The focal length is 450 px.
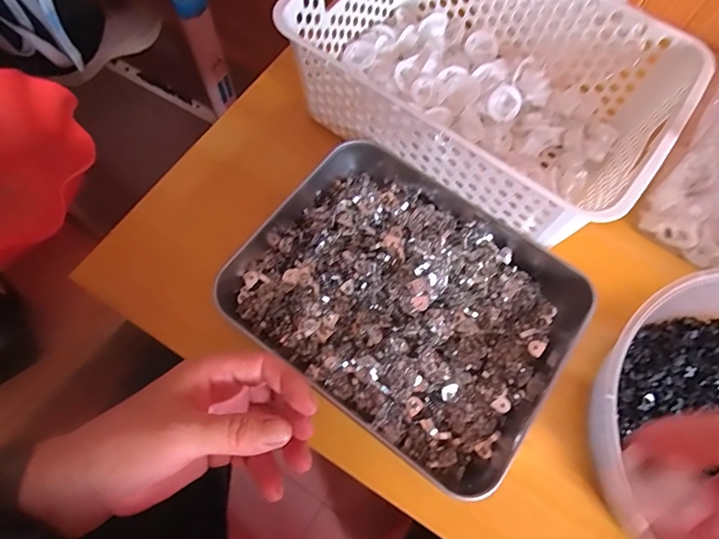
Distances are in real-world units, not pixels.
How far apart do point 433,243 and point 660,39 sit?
25.5 centimetres

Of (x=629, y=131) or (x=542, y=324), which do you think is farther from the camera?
(x=629, y=131)

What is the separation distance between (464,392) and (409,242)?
0.420ft

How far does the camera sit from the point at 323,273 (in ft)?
1.267

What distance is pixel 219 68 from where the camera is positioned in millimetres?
830

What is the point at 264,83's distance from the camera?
0.473 metres

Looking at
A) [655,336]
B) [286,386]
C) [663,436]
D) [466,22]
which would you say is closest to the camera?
[663,436]

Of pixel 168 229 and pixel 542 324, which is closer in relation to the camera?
pixel 542 324

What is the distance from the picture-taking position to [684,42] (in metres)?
0.370

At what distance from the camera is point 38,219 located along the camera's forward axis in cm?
52.5

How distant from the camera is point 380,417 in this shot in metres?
0.337

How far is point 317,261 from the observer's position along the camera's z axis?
389 mm

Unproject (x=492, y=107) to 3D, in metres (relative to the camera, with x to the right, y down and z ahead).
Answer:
(0.127, -0.155, 0.435)

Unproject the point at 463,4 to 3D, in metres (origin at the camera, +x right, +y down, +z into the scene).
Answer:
(0.105, -0.269, 0.460)

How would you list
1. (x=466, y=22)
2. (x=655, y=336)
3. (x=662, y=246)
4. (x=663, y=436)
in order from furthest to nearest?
(x=466, y=22)
(x=662, y=246)
(x=655, y=336)
(x=663, y=436)

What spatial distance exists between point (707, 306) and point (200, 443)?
409 millimetres

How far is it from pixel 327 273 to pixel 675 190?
31.3cm

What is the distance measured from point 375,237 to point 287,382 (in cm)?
17.4

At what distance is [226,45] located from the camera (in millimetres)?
1101

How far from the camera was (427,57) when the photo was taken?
44.2cm

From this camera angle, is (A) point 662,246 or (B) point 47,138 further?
(B) point 47,138

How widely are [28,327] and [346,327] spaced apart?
26.8 cm

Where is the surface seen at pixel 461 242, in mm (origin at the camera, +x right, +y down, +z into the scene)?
(86, -23, 382)
